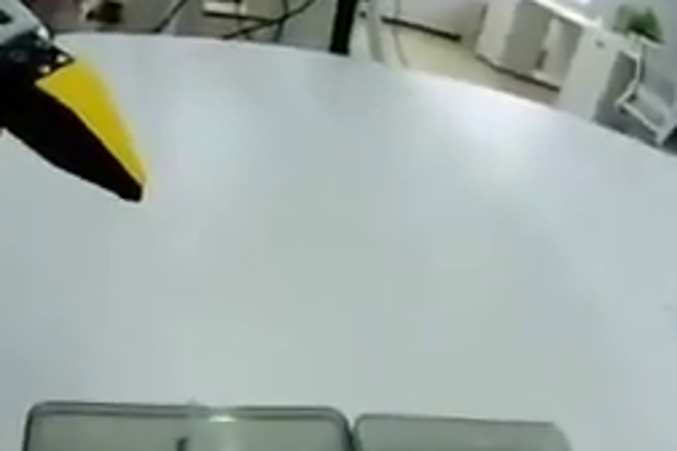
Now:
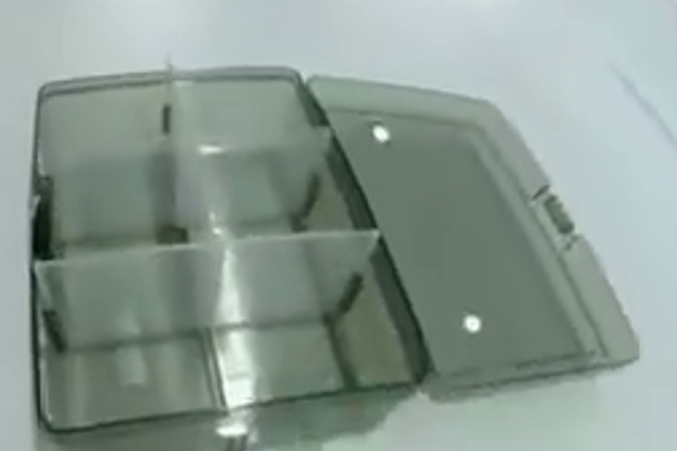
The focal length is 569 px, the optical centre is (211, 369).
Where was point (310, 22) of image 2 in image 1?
[359, 278]
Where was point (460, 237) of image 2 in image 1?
out of view
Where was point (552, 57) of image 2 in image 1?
[610, 308]
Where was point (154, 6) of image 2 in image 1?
[187, 240]
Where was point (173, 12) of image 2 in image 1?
[207, 251]
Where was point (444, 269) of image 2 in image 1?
out of view
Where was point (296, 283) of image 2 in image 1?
out of view
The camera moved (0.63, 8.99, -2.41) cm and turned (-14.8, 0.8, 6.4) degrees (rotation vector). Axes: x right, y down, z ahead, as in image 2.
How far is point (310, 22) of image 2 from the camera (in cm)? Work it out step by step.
Same point in image 1: (359, 278)
Lens distortion: too large to triangulate
Estimated depth ≈ 33.5 cm
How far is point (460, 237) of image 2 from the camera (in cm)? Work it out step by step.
Same point in image 1: out of view, so can't triangulate
Estimated depth ≈ 21.4 cm
